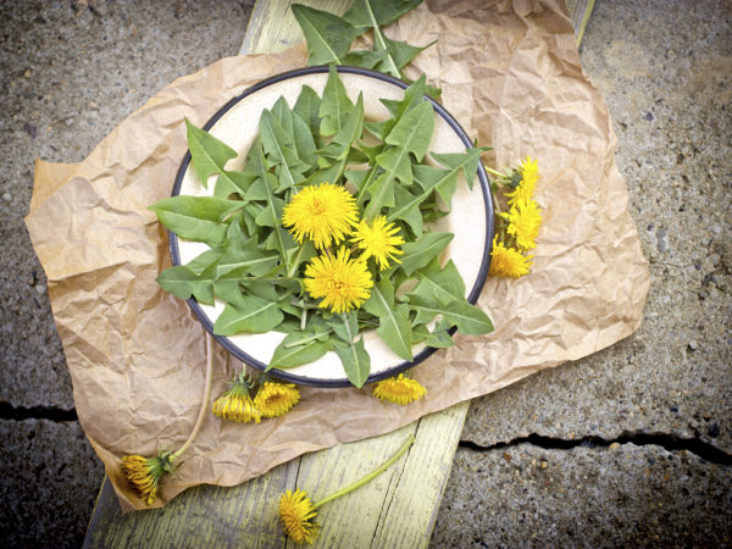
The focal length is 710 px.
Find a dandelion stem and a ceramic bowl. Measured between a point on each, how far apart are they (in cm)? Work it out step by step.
Dandelion stem: at (205, 398), depth: about 44.9 cm
Ceramic bowl: at (458, 221), depth: about 42.2 cm
Gap across the image: about 19.1 cm
Depth gap = 44.9 - 42.2 = 2.7 cm
Total distance = sqrt(gap across the image^2 + depth gap^2) = sqrt(19.1^2 + 2.7^2) = 19.3 cm
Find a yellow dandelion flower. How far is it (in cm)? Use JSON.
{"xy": [321, 215], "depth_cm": 39.1}
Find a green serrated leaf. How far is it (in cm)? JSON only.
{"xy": [195, 217], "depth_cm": 40.8}
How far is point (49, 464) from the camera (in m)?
0.547
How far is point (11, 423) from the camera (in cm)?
54.8
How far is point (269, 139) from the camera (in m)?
0.417
